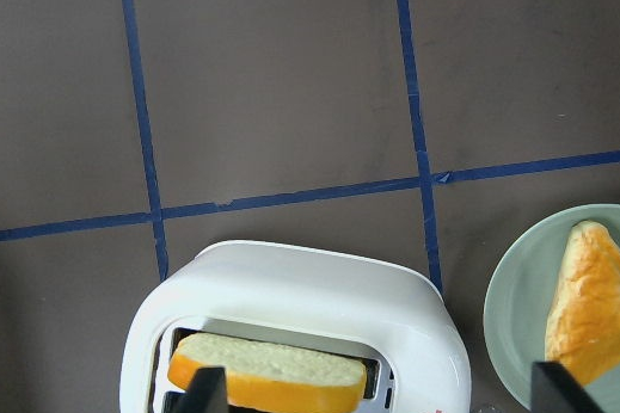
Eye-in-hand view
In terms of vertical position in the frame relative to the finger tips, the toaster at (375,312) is further up.
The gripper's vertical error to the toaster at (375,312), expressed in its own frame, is 4.2 centimeters down.
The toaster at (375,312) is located 19.1 centimeters from the end effector's fingertips.
